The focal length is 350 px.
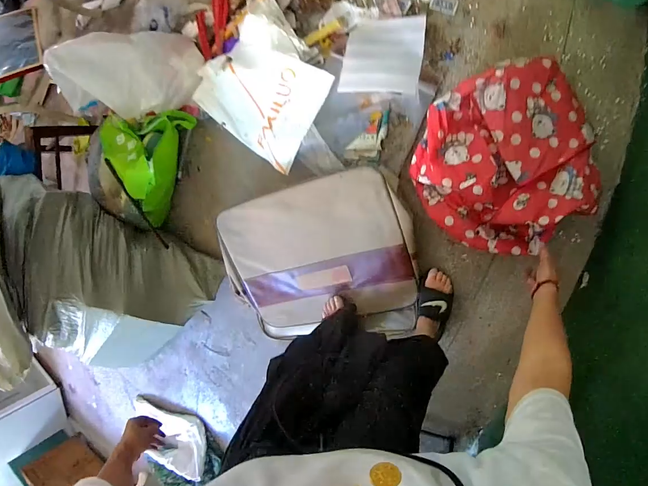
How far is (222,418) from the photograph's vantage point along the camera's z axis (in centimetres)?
159.5

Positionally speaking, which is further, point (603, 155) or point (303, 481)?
point (603, 155)

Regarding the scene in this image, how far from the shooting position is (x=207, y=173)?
1.327 m

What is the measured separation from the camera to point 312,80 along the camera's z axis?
1.033 metres

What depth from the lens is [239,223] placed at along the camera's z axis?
3.768ft

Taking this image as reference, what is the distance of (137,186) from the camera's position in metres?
1.099

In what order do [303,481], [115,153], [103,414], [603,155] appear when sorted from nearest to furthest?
[303,481] → [603,155] → [115,153] → [103,414]

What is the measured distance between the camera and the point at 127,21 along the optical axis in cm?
147.0

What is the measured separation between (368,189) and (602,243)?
783 mm

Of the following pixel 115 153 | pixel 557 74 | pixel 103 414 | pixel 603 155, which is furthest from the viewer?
pixel 103 414

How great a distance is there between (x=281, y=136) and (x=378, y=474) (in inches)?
42.16

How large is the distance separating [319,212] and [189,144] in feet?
2.179

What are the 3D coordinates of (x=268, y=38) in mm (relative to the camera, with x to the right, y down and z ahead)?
(-195, -662, 995)

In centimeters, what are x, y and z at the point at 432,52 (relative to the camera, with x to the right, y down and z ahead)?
(33.5, -59.9, 94.9)

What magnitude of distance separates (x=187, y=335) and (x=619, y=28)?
7.218 ft

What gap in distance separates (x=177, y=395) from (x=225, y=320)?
2.330 ft

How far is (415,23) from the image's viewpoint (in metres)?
0.899

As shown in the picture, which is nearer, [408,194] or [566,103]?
[566,103]

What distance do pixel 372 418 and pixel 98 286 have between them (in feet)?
3.308

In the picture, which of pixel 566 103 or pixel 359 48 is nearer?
pixel 566 103

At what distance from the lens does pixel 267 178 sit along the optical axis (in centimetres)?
129.9

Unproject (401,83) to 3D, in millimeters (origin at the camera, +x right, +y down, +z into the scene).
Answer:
(225, -470, 944)

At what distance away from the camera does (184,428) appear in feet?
5.534
